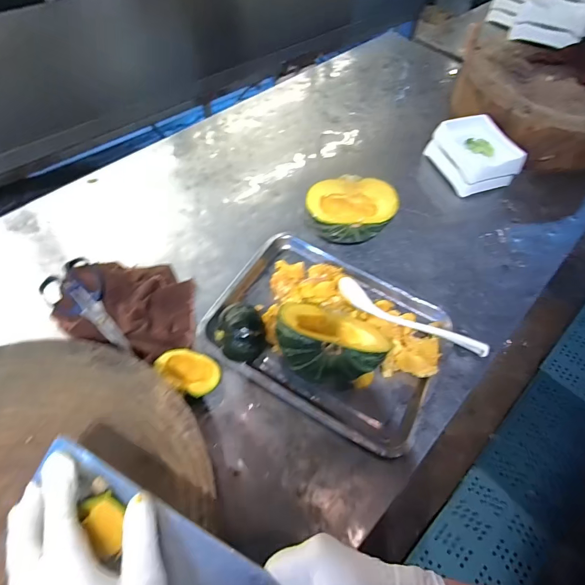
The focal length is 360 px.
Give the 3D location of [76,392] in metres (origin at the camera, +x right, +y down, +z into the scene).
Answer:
(-0.237, 0.110, 0.405)

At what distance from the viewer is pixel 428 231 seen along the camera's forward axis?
0.725 metres

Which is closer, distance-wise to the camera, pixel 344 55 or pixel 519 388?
pixel 344 55

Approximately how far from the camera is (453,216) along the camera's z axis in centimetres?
75.3

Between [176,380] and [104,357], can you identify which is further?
[176,380]

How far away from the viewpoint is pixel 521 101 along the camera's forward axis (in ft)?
2.447

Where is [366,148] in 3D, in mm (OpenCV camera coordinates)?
(166, -321, 811)

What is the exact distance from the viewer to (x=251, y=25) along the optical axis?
5.931 feet

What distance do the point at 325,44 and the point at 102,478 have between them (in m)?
1.705

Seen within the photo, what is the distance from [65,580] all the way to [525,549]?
1224 millimetres

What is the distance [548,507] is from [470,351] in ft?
2.813

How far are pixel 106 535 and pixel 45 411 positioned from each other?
17.3cm

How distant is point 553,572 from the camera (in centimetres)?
98.1

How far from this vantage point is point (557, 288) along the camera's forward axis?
4.344 ft

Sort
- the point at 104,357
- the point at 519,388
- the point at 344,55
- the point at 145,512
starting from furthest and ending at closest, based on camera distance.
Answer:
the point at 519,388 → the point at 344,55 → the point at 104,357 → the point at 145,512

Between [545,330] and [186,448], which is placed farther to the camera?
[545,330]

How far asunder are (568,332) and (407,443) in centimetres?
118.8

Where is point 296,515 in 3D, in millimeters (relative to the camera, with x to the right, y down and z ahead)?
(5, 274, 450)

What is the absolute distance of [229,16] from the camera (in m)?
1.774

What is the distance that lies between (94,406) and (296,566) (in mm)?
265

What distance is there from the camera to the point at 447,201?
76.8 cm

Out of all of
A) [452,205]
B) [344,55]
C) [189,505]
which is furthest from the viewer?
[344,55]

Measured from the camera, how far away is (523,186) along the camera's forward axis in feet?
2.578
